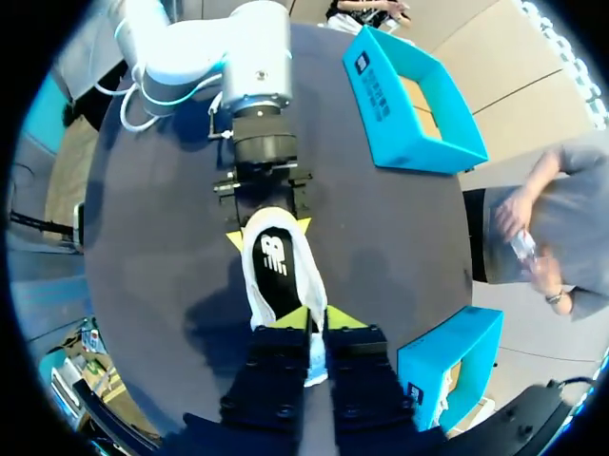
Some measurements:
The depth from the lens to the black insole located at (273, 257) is 27.3 centimeters.
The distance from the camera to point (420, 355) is 32.2 centimeters.
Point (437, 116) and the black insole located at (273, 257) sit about 62.2 centimeters from each other.
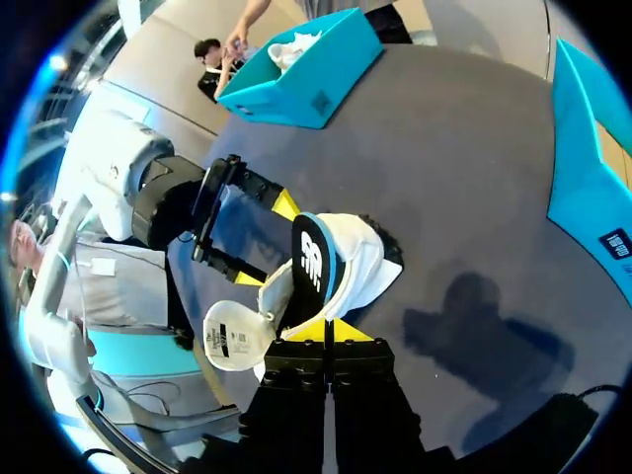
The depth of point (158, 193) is 12.2 centimeters.
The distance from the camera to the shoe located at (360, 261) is 18.6 centimeters.
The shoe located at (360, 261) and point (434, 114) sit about 27.0 centimeters from each other.
